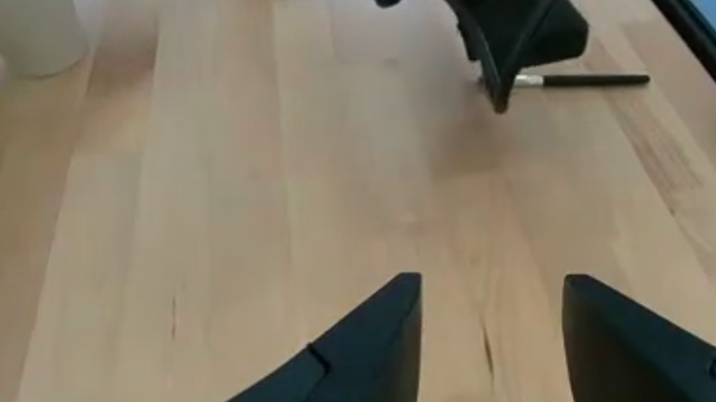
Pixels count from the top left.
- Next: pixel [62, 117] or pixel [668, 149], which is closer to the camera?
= pixel [668, 149]
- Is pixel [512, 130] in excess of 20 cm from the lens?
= yes
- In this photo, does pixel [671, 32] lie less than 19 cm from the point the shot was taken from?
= no
